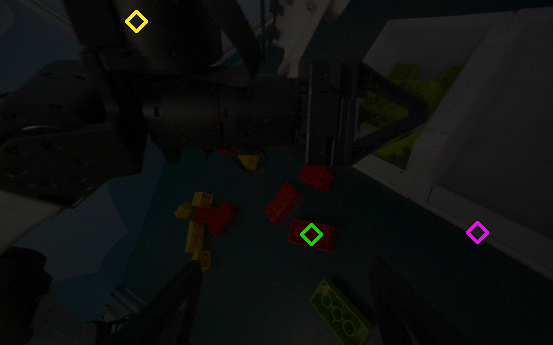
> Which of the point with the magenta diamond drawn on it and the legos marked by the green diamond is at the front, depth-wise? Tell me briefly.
Pretty sure it's the point with the magenta diamond drawn on it.
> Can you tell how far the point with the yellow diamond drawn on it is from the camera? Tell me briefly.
That's 9.3 cm.
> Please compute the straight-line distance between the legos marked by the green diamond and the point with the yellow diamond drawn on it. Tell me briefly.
I'd say 28.0 cm.
